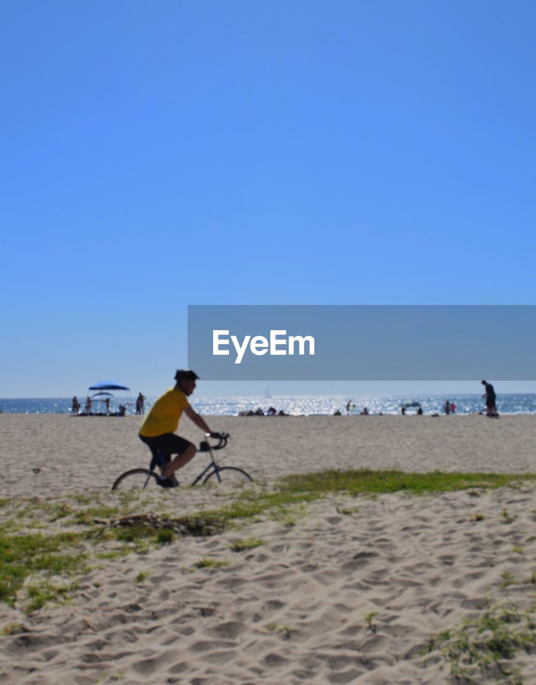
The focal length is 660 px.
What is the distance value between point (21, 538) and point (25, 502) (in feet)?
10.4

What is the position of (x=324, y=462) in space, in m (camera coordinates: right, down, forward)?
(1.55, 3.29, 18.06)

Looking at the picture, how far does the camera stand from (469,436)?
26078mm

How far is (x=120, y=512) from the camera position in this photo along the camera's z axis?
8852 mm

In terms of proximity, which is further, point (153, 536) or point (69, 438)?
point (69, 438)

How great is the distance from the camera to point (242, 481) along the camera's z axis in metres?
11.7

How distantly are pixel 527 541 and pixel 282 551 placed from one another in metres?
2.31

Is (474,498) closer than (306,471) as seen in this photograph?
Yes

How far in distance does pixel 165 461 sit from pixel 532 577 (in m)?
6.22

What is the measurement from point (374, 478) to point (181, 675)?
27.8 ft

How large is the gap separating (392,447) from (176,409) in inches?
558

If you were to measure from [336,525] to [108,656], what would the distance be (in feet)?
11.8

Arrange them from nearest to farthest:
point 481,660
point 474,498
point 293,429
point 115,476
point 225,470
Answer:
point 481,660 → point 474,498 → point 225,470 → point 115,476 → point 293,429

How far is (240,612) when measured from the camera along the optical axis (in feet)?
16.3

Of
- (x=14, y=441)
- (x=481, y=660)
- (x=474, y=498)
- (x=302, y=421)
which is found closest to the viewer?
(x=481, y=660)

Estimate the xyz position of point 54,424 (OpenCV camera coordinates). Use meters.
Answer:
(-11.84, 4.55, 36.41)

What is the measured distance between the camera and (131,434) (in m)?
28.8

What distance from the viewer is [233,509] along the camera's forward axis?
8.75 meters

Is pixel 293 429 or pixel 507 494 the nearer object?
pixel 507 494

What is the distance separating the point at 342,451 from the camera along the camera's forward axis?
21.6m

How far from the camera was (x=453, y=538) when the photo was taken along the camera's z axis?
6516mm

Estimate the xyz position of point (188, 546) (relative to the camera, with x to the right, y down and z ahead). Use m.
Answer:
(-0.83, 2.12, 6.84)

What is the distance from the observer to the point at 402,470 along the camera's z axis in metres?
16.1
